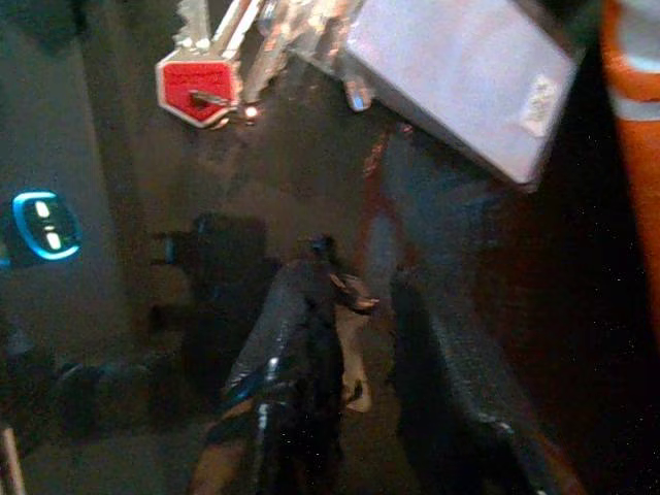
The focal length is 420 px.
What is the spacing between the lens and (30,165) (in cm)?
10.8

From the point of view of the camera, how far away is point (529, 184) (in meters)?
0.143

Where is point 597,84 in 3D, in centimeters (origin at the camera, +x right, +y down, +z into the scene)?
(9.7, -5.7, 15.0)

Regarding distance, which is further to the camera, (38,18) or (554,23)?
(554,23)

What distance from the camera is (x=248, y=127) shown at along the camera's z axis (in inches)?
4.84

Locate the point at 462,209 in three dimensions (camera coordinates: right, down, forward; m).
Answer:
(0.045, -0.011, 0.141)

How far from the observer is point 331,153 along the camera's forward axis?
129mm

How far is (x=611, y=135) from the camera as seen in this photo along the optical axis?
0.498ft

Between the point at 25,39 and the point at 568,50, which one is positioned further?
the point at 568,50

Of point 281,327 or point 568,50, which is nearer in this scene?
point 281,327

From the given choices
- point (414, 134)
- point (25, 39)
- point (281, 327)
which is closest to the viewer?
point (281, 327)

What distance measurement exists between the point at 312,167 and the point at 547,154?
0.272 ft

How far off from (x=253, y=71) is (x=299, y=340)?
86 mm

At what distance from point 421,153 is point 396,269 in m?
0.040

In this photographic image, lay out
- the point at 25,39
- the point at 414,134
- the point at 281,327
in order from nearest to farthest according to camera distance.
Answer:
the point at 281,327, the point at 25,39, the point at 414,134

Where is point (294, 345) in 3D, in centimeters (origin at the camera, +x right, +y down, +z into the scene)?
(-0.6, 1.6, 6.7)

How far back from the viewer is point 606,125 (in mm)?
152

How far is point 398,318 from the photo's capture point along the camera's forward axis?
0.090 m

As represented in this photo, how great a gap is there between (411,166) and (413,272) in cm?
5.9

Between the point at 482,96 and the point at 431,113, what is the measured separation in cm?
1.9

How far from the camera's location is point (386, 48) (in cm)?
11.8

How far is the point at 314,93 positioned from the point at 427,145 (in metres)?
0.041

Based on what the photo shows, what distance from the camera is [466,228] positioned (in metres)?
0.141
